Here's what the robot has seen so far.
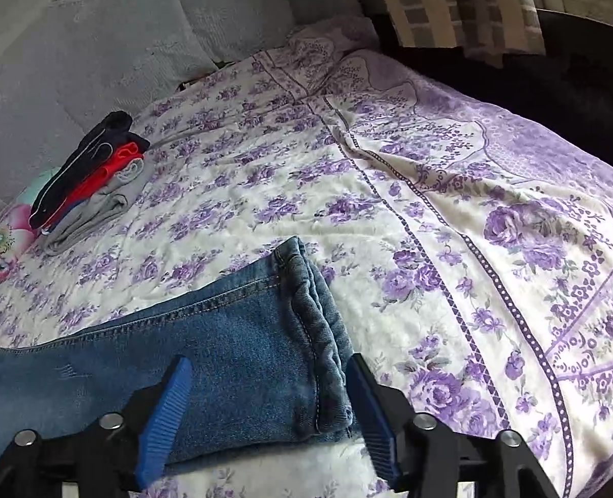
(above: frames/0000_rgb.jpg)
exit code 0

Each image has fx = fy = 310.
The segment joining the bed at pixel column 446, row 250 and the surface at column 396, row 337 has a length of 8 cm.
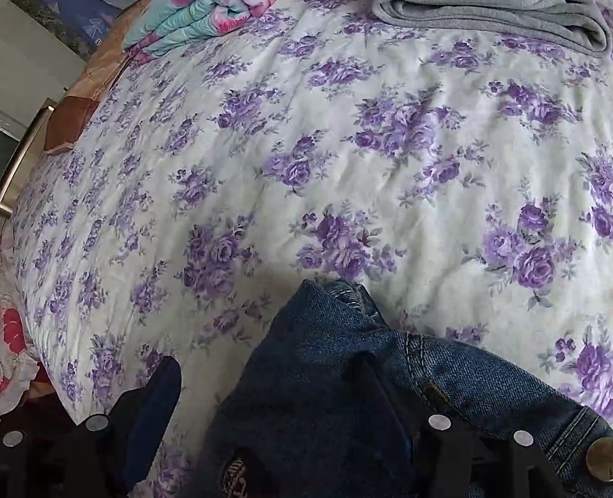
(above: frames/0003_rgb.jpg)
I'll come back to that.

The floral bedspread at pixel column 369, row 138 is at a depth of 20 cm.
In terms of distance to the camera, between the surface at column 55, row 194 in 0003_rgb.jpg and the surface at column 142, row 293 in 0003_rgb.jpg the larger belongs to the surface at column 55, row 194 in 0003_rgb.jpg.
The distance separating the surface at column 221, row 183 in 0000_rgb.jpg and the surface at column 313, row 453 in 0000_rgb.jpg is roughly 37 cm.
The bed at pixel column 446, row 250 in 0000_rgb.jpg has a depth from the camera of 20 cm.
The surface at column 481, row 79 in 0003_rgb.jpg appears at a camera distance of 17 cm.
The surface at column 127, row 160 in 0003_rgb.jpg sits 35 cm from the camera.
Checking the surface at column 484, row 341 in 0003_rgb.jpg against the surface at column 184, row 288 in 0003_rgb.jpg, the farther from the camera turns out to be the surface at column 184, row 288 in 0003_rgb.jpg.
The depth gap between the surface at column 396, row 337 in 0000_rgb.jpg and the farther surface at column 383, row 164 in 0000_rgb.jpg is 16 cm.
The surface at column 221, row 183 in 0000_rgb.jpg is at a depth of 42 cm.
